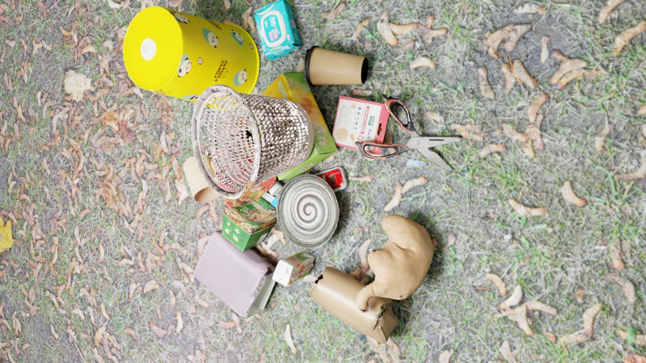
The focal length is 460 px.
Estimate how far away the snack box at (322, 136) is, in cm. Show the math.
Opposite edges: (272, 81), (310, 169)
True size parallel to the image plane: about 22.6 cm
Size in the image = sqrt((310 - 272)^2 + (169 - 81)^2) = 96 px
Depth = focal length * true size / size in the image = 460 * 22.6 / 96 = 108.3 cm
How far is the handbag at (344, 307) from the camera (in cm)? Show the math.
Opposite edges: (315, 280), (394, 327)
True size parallel to the image plane: about 20.5 cm
Size in the image = sqrt((394 - 315)^2 + (327 - 280)^2) = 92 px
Depth = focal length * true size / size in the image = 460 * 20.5 / 92 = 102.5 cm
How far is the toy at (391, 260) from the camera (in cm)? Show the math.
Opposite edges: (401, 215), (364, 310)
True size parallel to the image plane: about 21.2 cm
Size in the image = sqrt((401 - 364)^2 + (310 - 215)^2) = 102 px
Depth = focal length * true size / size in the image = 460 * 21.2 / 102 = 95.6 cm
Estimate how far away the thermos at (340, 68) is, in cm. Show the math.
Opposite edges: (304, 66), (368, 66)
True size parallel to the image plane: about 14.5 cm
Size in the image = 368 - 304 = 64 px
Depth = focal length * true size / size in the image = 460 * 14.5 / 64 = 104.2 cm
